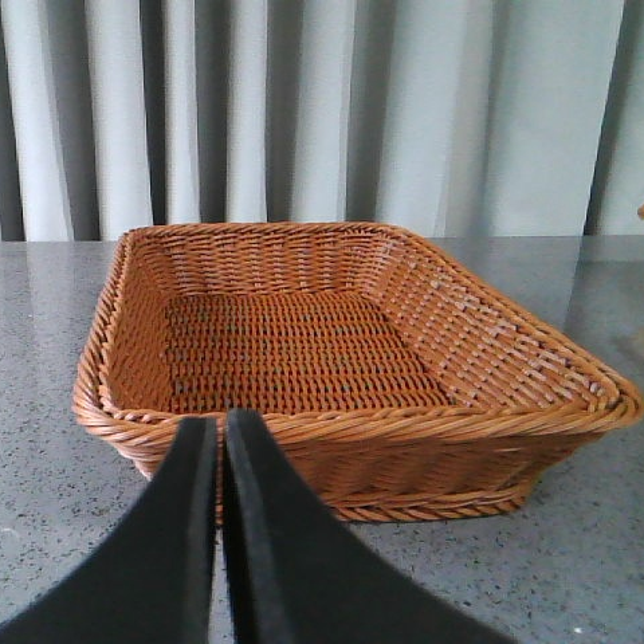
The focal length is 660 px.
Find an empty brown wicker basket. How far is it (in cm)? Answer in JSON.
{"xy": [365, 435], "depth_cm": 25.6}
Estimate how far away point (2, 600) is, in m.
0.266
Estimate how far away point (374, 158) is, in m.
0.794
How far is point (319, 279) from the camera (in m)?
0.566
